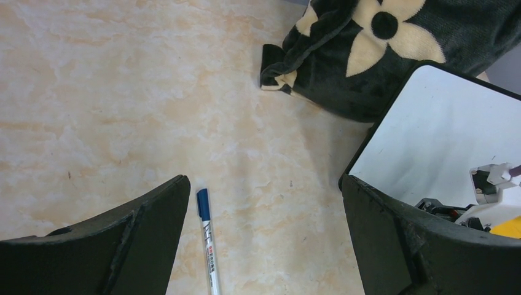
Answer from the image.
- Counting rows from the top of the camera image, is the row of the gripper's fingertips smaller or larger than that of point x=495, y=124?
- Larger.
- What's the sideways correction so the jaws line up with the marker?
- Left by 80 mm.
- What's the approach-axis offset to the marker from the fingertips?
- 83 mm.
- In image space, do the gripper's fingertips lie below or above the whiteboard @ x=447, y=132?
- Below.
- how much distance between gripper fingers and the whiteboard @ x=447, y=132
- 316 mm.
